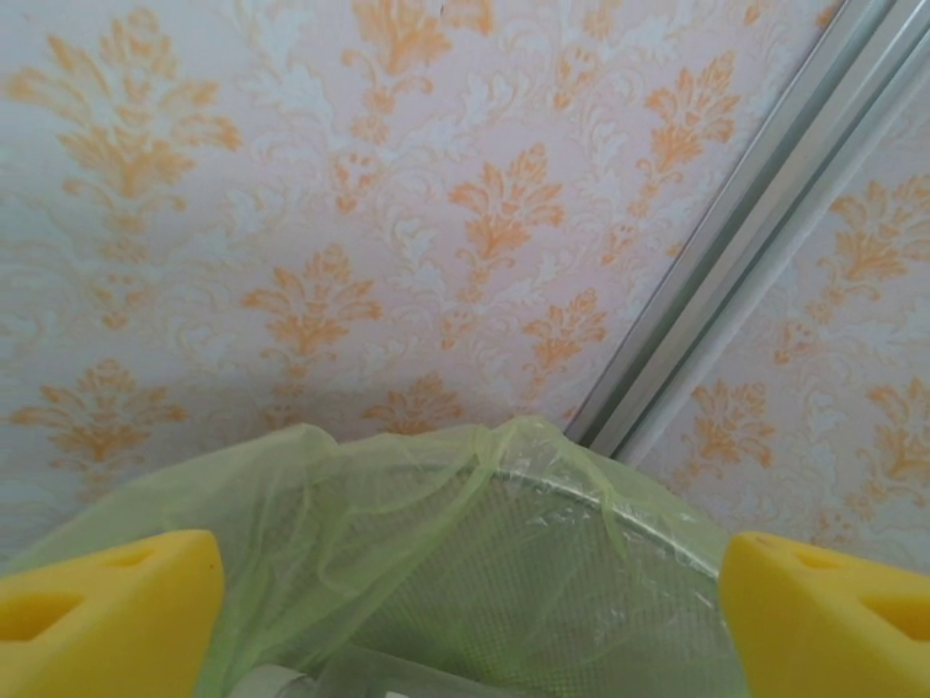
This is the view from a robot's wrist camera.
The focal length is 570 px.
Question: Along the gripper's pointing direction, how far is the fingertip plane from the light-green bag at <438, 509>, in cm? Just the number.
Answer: 9

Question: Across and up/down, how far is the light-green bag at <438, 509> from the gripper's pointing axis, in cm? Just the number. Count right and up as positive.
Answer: (-1, -7)

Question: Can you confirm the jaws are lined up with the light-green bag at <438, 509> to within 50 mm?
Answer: No

